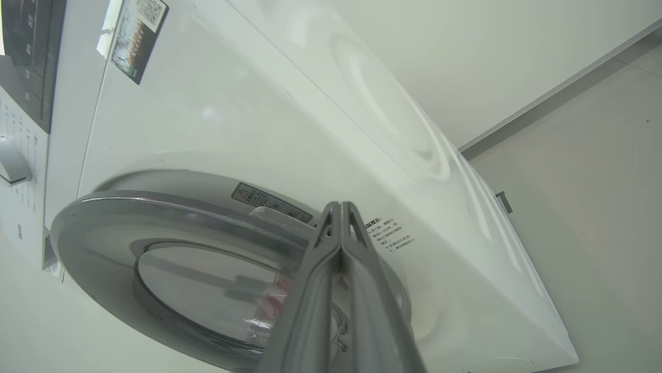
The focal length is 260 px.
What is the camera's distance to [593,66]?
59.0 centimetres

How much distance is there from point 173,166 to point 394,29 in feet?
2.104

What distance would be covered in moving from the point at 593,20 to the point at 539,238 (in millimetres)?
509

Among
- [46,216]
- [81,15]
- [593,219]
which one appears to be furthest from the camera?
[593,219]

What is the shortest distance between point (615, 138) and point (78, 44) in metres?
0.788

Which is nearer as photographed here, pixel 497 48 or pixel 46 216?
pixel 46 216

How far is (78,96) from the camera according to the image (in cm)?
19.9

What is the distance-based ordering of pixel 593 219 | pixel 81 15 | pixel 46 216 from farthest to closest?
1. pixel 593 219
2. pixel 46 216
3. pixel 81 15

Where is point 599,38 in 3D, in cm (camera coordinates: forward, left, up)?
(55.2, -62.8, 39.6)

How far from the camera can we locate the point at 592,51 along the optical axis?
573mm

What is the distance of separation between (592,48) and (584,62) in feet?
0.107

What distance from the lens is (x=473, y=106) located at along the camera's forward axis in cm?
70.5

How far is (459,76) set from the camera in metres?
0.660

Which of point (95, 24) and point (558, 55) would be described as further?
point (558, 55)

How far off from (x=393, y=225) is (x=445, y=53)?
639 mm

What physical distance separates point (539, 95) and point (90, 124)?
916 millimetres

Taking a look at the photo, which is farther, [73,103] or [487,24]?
[487,24]

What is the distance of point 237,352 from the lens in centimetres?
46.4

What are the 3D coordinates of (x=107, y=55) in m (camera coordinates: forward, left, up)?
(0.172, 0.157, 0.107)

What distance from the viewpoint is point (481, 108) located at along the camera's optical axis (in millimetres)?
703

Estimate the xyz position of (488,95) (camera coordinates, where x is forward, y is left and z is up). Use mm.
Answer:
(678, -426, 303)

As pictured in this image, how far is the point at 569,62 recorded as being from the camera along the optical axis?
59.7 cm

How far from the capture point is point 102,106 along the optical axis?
0.643 ft
